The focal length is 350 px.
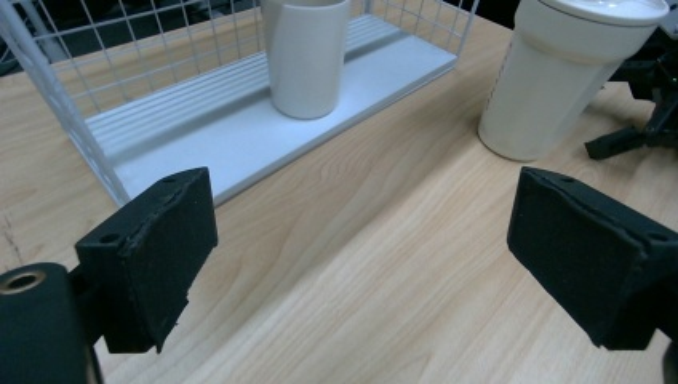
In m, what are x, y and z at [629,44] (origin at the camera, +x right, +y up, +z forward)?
(0.201, 0.103, 0.239)

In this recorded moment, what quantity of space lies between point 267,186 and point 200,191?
0.198 meters

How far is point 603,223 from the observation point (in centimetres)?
7.0

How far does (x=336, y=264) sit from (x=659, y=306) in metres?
0.195

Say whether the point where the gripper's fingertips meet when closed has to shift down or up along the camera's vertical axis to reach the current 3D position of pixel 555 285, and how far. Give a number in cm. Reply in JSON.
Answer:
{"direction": "down", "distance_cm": 2.0}

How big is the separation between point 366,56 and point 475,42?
0.640ft

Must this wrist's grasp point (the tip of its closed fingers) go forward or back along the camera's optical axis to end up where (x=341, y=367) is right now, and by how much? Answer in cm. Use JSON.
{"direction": "forward", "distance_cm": 9.3}

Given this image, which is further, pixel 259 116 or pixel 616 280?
pixel 259 116

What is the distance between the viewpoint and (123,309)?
6.6 centimetres

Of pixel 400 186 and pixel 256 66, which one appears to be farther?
pixel 256 66

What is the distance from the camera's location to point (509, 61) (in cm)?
29.4

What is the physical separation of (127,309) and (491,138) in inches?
13.23

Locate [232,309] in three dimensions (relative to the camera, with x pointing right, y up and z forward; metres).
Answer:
(-0.068, -0.075, 0.220)

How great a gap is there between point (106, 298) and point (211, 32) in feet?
1.492

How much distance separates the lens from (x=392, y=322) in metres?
0.224

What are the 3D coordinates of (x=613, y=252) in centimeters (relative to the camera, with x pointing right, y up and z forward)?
(5.4, -1.2, 6.7)

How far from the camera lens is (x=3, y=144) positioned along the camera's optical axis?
0.963 feet

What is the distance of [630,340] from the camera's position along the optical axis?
0.068 metres

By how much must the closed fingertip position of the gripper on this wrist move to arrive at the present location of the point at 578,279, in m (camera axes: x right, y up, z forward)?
(0.043, -0.017, -0.035)

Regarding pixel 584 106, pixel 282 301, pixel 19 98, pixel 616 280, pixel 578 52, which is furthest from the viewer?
pixel 19 98

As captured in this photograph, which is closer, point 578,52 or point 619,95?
point 578,52

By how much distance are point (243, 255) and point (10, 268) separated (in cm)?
14.8

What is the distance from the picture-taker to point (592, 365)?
0.713 ft

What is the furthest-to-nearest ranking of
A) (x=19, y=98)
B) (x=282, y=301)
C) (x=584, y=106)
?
(x=19, y=98) → (x=584, y=106) → (x=282, y=301)

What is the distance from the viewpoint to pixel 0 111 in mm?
320

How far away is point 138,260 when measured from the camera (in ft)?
0.215

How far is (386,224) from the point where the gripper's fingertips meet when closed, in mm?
166
